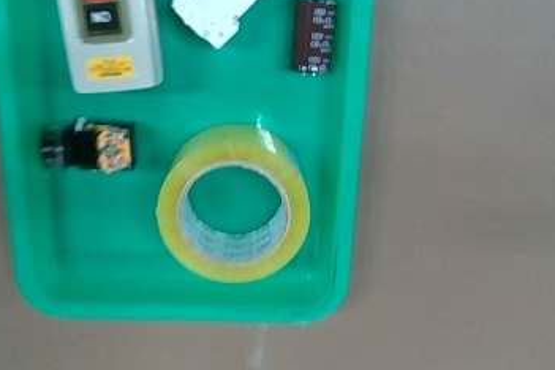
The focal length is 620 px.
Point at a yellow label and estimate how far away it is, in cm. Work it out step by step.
Location: (114, 67)
Edges: (87, 69), (133, 66)
Span in pixels = √((133 - 87)² + (69 - 66)²) = 46 px
Physical span ≈ 3.1 cm
Depth = focal length × physical span / span in pixels = 620 × 3.1 / 46 = 41.8 cm
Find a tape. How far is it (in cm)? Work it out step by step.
Location: (226, 256)
Edges: (233, 125), (233, 282)
Span in pixels = 282 - 125 = 157 px
Physical span ≈ 11.7 cm
Depth = focal length × physical span / span in pixels = 620 × 11.7 / 157 = 46.2 cm
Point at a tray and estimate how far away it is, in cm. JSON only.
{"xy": [89, 255], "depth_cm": 51.0}
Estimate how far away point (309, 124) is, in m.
0.471
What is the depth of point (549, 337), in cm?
53.4
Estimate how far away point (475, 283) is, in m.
0.517
